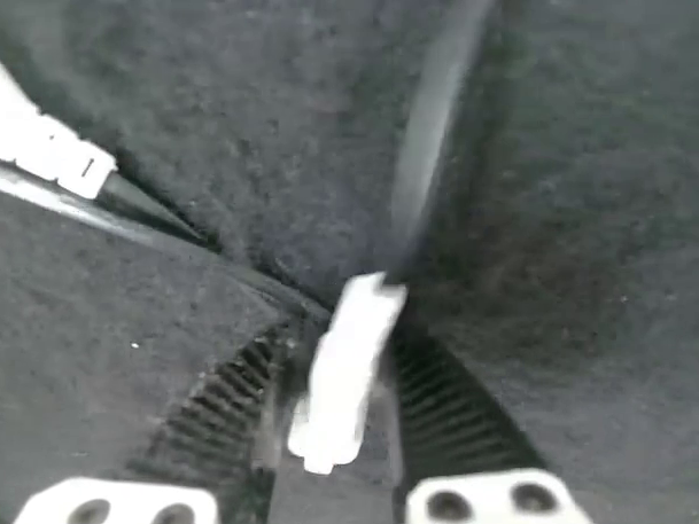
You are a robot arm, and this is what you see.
Is it the case that the spot at <480, 81> lies farther from the camera than the small white plug at pixel <341, 370>?
no
Along the viewing direction, how far away is the spot at <101, 515>, in cm?
7.6 cm
What's the camera's distance to the spot at <201, 134>, in cm?
9.2 cm
Check whether the spot at <226, 494> lies at a greater depth than the spot at <116, 313>.
no
The spot at <246, 28> and the spot at <354, 280>: how much farther off is the second one, in cm?
2.9 cm
dist the spot at <101, 515> to the small white plug at pixel <341, 370>, in cm?
5.0 cm
Between the spot at <226, 494> and the spot at <116, 313>, what's the distance, in cm?
6.2 cm
How far would I have to move to get from the spot at <201, 134> to the spot at <354, 280> in a straight line, in cm?
4.1 cm
